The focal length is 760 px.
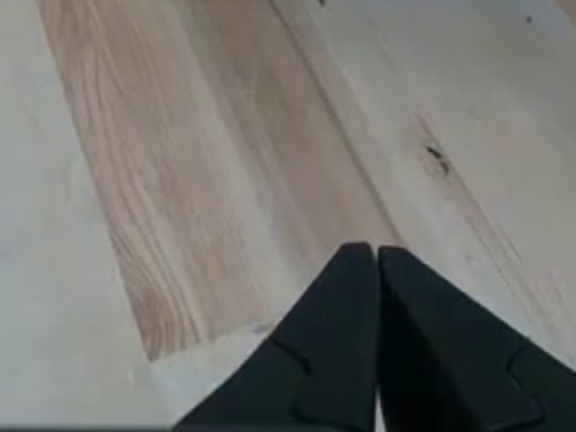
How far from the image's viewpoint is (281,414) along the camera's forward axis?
6.2cm

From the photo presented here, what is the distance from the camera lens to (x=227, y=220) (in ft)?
0.732

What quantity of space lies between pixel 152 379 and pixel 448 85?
0.132 meters

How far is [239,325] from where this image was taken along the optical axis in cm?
20.9

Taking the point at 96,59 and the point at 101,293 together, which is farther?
the point at 96,59

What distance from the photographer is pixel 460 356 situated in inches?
2.80

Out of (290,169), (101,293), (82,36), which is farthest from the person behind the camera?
(82,36)

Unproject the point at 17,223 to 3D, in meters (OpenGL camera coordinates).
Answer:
(-0.077, -0.002, -0.220)

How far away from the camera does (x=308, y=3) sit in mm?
264

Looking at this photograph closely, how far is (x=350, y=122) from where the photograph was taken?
241 millimetres

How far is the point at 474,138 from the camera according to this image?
24.1 cm

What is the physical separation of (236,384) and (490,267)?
6.50 inches

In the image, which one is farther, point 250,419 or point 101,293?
point 101,293

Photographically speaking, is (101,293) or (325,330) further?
(101,293)

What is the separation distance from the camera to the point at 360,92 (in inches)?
9.72

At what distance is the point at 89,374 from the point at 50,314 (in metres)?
0.021

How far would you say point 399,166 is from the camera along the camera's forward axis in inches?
9.22

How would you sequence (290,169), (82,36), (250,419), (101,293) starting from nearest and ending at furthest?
(250,419), (101,293), (290,169), (82,36)

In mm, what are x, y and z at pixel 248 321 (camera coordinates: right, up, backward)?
(-11, -28, -209)

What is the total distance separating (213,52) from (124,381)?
11.1cm

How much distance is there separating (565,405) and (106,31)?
0.731 feet

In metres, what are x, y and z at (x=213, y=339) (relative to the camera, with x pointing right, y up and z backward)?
(-0.020, -0.032, -0.206)

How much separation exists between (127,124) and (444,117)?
0.101m
